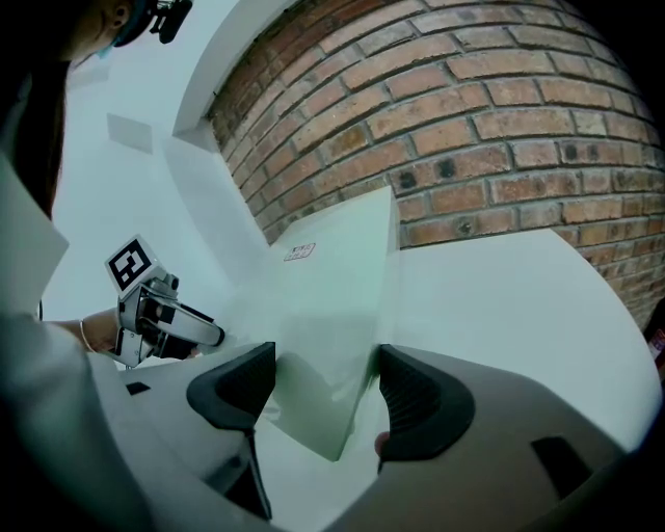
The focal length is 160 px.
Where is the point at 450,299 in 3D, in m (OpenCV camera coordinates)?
(0.181, 0.052, 0.204)

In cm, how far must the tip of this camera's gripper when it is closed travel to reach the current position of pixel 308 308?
2.7

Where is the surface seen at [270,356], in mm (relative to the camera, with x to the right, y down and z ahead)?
(-43, 65, 98)

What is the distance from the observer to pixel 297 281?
0.14 metres

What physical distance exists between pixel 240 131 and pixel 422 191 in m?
0.54

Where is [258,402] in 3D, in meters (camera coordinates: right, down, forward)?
(-0.047, 0.088, 0.076)

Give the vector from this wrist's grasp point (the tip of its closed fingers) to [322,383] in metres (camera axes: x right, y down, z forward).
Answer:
(0.001, 0.021, -0.022)

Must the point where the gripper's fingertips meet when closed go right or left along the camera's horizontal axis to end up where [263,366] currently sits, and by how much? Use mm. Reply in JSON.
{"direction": "left", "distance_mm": 38}

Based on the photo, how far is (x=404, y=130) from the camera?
0.715ft

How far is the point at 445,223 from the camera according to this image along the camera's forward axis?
10.75 inches

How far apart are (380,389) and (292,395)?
2.46 inches

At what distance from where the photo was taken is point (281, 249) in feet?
0.70

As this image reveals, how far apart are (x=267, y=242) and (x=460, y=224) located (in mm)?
591

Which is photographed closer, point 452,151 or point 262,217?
point 452,151

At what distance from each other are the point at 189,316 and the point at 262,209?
43.5 centimetres

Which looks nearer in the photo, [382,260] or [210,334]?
[382,260]

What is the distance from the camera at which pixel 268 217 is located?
0.49m

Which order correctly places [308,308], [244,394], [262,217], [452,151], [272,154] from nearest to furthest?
[244,394] < [308,308] < [452,151] < [272,154] < [262,217]

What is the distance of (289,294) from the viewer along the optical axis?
0.452ft

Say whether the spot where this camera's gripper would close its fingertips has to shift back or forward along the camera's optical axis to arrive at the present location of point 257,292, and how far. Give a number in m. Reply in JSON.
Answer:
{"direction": "forward", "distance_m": 0.055}

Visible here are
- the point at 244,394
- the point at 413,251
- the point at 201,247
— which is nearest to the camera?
the point at 244,394

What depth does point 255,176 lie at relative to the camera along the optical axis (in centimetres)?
42.6

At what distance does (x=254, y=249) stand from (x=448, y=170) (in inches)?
23.50

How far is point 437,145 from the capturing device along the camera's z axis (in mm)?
207

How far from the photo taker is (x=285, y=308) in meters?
0.13

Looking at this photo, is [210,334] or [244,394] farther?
[210,334]

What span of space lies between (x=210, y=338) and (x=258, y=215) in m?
0.47
